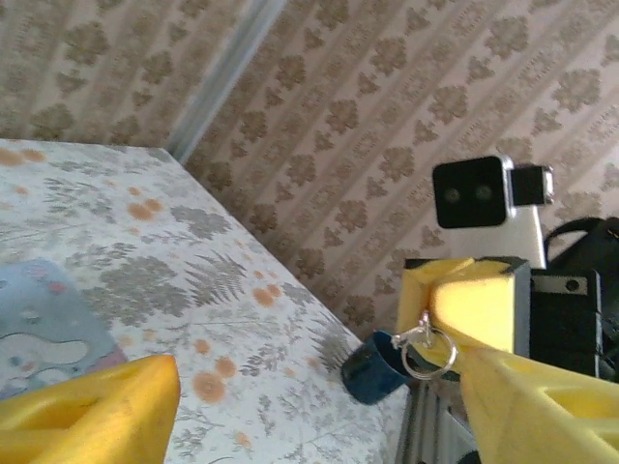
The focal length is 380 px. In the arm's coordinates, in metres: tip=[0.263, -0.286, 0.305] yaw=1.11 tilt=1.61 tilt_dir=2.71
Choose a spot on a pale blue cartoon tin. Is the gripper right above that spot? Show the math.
Pale blue cartoon tin: at (39, 338)
Spot straight below the gripper: below the image
Gap right in the image ~ -0.102 m
Gap up in the image ~ 0.146 m
Image right, in the arm's axes = (cos(yaw), sin(yaw)) = (cos(1.11), sin(1.11)) = (0.445, 0.896)
Image up, in the arm's axes = (-sin(yaw), cos(yaw)) = (-0.896, 0.445)
Move = gap right * image right + gap up * image up = -0.102 * (0.445, 0.896) + 0.146 * (-0.896, 0.445) = (-0.176, -0.026) m
New position = tip + move = (0.263, -0.286) + (-0.176, -0.026) = (0.087, -0.312) m
Length of the move = sqrt((-0.176)**2 + (-0.026)**2) = 0.178 m
Lined up (within 0.02 m)? 0.178 >= 0.02, so no
